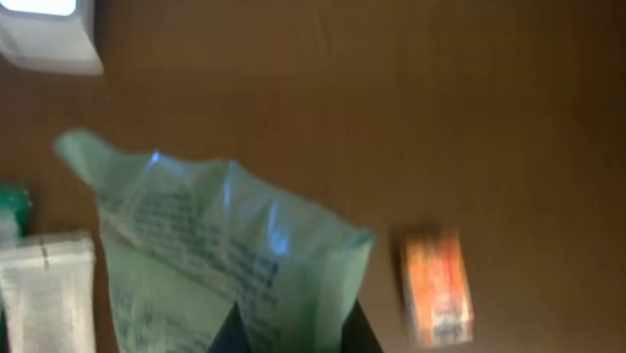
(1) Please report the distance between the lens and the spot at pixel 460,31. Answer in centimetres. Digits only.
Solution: 47.4
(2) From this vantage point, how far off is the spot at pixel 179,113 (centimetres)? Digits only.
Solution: 41.4
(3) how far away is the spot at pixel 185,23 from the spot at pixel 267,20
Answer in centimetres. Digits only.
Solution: 8.5
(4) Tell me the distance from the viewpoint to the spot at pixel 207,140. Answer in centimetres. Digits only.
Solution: 41.4
